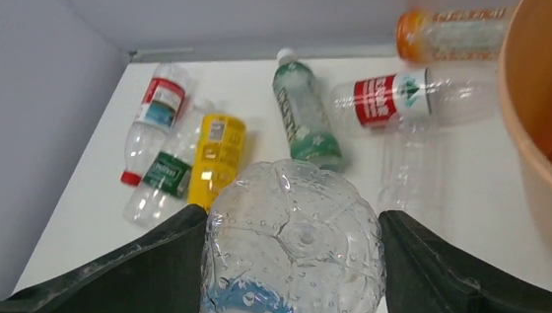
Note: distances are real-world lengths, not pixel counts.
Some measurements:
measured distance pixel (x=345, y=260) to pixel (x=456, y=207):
15.4 in
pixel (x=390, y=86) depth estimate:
20.1 in
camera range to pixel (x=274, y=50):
29.2 in
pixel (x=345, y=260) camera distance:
4.9 in
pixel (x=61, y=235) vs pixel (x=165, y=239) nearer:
Pixel (x=165, y=239)
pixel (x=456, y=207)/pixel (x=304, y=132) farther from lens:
Pixel (x=304, y=132)
